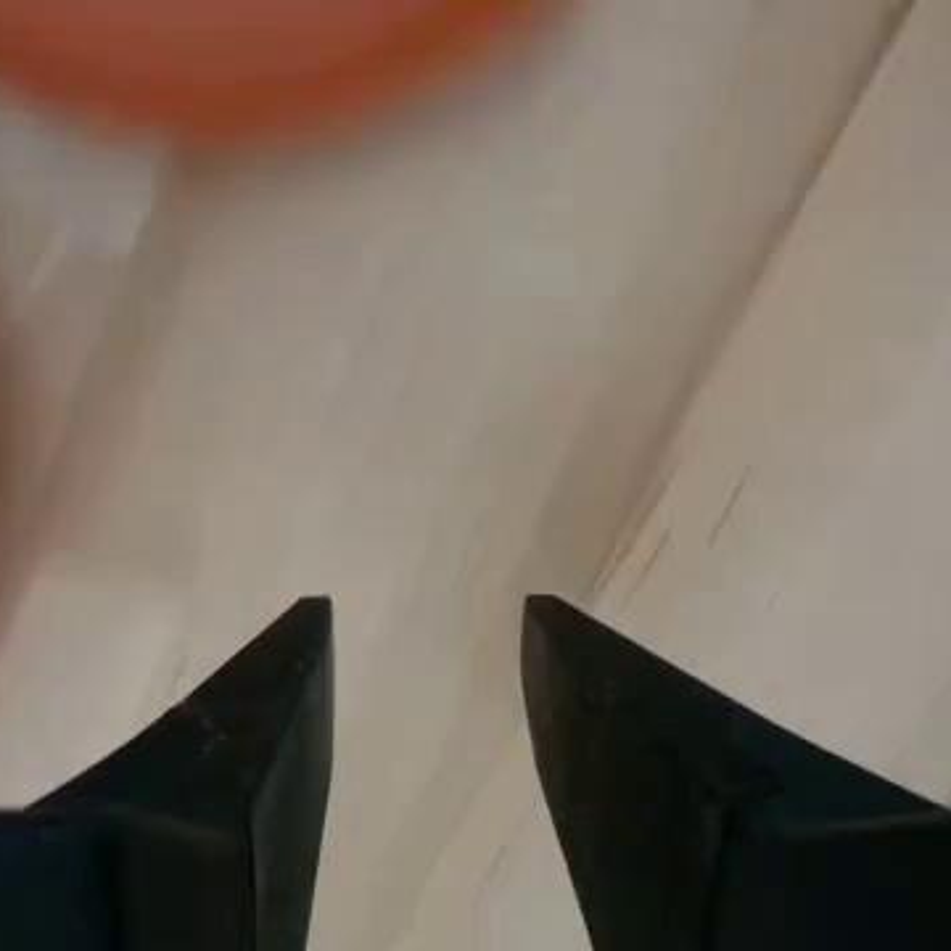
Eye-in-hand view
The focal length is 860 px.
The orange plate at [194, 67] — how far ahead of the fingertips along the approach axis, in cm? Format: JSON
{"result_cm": 12.4}
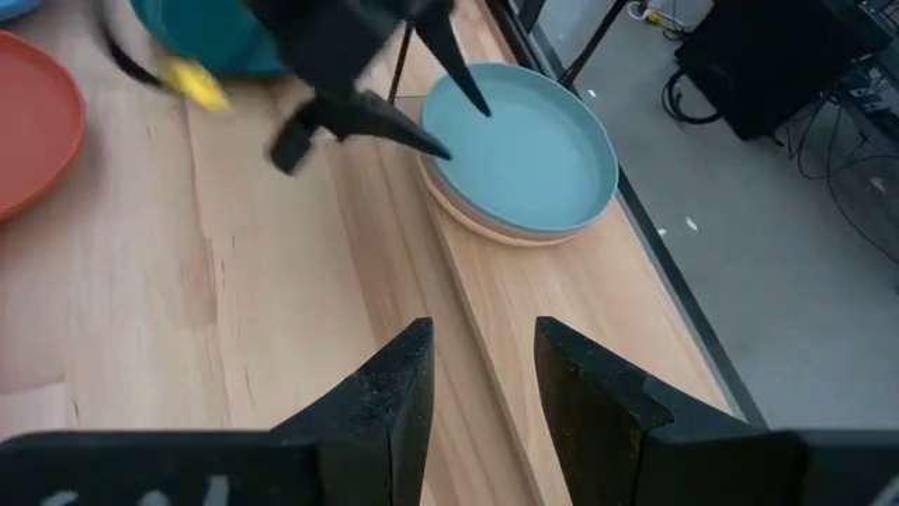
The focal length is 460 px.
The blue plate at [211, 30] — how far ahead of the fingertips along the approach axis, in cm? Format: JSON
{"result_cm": 36.8}
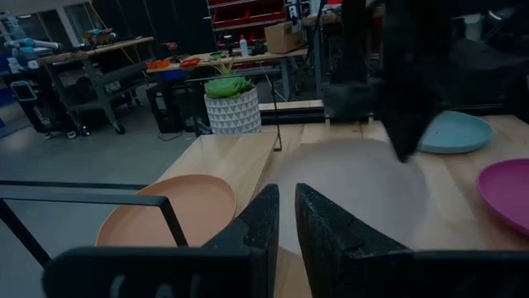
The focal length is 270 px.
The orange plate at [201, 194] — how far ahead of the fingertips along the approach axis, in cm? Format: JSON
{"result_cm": 26.9}
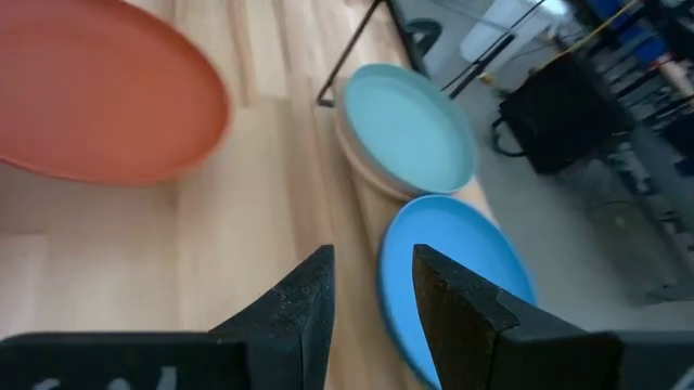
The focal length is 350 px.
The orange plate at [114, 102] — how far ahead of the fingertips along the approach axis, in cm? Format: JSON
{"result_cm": 20.1}
